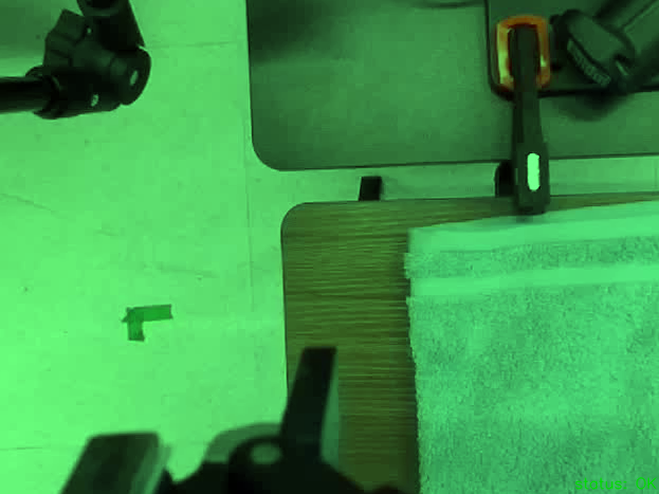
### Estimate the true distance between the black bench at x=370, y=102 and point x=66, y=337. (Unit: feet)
3.3 ft

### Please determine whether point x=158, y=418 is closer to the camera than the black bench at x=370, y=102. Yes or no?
No

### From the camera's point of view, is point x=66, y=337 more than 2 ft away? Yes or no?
Yes

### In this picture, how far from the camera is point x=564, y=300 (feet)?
1.4 ft

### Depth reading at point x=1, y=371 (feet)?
4.5 ft

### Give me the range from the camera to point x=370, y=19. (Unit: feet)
1.6 ft

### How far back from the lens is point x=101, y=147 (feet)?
4.4 ft

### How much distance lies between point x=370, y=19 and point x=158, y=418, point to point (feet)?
3.2 ft

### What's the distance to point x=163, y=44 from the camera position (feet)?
4.3 ft

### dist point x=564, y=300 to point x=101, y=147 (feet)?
3.4 ft

